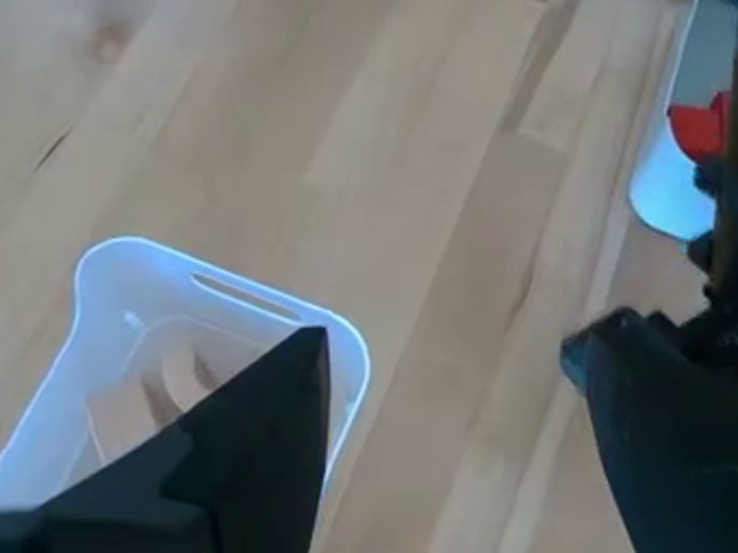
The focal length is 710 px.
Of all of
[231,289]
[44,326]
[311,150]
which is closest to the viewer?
[231,289]

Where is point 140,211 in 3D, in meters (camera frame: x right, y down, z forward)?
(-0.132, -0.038, 0.413)

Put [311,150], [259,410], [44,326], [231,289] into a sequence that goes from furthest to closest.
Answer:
[311,150], [44,326], [231,289], [259,410]

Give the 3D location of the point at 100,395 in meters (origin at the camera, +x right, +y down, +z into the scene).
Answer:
(-0.136, 0.060, 0.367)

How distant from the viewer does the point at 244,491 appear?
6.4cm

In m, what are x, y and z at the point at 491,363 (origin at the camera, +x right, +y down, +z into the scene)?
(0.067, 0.046, 0.381)

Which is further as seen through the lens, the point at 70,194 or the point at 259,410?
the point at 70,194

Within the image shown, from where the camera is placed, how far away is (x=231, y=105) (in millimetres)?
437

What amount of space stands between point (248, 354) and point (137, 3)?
253mm

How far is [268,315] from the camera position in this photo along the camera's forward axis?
0.338 metres

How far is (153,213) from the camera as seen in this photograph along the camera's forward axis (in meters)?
0.412

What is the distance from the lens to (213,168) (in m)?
0.422

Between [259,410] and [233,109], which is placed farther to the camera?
[233,109]

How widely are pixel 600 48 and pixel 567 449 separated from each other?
0.259 metres

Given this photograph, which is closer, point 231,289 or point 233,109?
point 231,289

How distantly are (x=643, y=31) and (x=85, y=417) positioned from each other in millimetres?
412

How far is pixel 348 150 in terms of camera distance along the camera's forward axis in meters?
0.426

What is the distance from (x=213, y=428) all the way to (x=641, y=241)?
37.6cm

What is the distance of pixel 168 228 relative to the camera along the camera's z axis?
16.09 inches

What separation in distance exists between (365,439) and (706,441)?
0.303 m

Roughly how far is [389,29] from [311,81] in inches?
2.56

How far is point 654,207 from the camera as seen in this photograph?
0.390 meters

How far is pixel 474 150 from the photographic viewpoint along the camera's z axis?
0.425 metres
